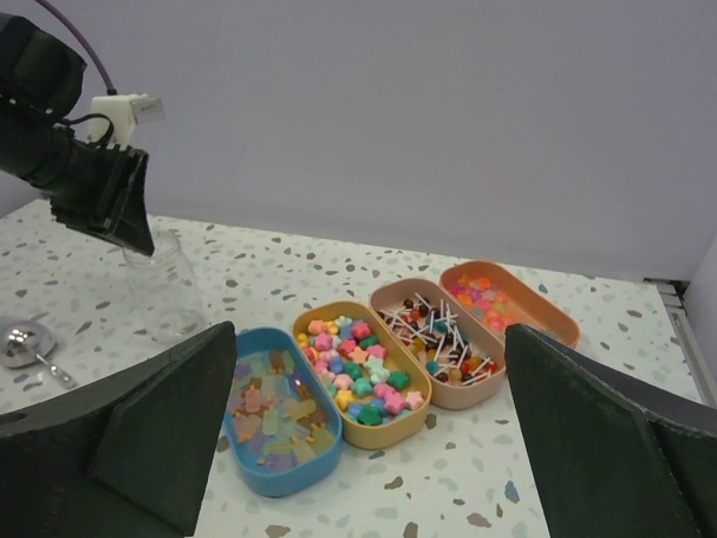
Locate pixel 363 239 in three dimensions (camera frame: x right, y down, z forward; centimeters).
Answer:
(0.9, -5.0, 80.3)

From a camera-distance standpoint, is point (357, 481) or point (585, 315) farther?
point (585, 315)

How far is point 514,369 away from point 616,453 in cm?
5.9

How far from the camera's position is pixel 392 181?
0.728m

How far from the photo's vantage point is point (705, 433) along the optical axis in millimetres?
60

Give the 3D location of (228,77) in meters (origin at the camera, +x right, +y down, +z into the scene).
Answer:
(-0.194, -0.286, 0.704)

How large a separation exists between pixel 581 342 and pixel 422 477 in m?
0.283

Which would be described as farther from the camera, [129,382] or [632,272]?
[632,272]

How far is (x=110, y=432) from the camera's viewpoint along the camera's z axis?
3.15 inches

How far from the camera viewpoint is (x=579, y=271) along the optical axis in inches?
28.43

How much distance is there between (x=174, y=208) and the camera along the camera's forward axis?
877mm

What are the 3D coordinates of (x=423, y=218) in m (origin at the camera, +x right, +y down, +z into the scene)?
(0.105, -0.082, 0.750)

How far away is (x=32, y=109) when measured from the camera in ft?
1.297

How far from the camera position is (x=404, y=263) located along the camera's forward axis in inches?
28.46

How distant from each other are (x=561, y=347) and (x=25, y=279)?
0.796 m

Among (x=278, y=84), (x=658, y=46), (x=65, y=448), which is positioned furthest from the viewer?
(x=278, y=84)

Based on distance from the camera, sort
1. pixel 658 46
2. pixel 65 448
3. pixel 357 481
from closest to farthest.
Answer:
pixel 65 448 → pixel 357 481 → pixel 658 46

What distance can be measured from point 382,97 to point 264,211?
0.966 ft

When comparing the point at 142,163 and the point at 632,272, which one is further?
the point at 632,272

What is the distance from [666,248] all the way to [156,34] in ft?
2.688

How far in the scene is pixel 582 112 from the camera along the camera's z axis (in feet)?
1.968

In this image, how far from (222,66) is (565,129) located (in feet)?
1.634

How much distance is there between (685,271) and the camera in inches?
26.82
